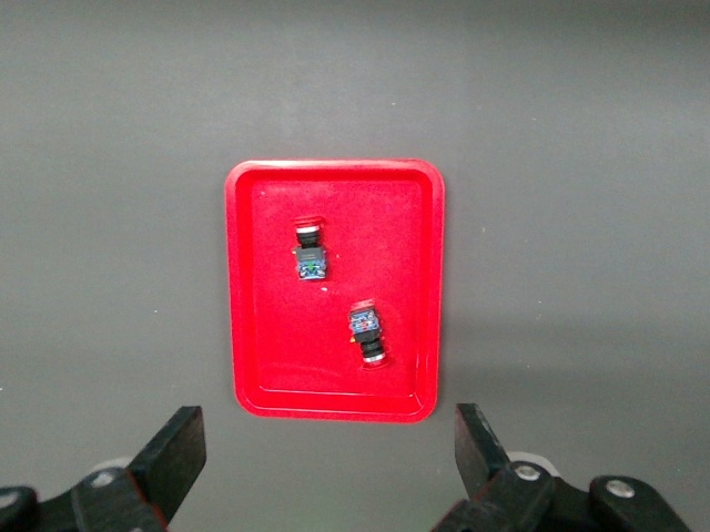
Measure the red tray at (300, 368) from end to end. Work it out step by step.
Physical size ≈ 33.1 cm
Endpoints: (334, 160), (334, 418)
Apparent size = 418 − 160 = 258 px
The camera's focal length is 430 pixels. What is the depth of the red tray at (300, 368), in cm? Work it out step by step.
Distance = focal length × physical size / apparent size = 430 × 33.1 / 258 = 55.2 cm
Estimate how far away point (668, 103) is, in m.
0.493
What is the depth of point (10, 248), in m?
0.592
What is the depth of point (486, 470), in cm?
11.5
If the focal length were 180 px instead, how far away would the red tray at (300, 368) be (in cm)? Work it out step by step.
Distance = focal length × physical size / apparent size = 180 × 33.1 / 258 = 23.1 cm
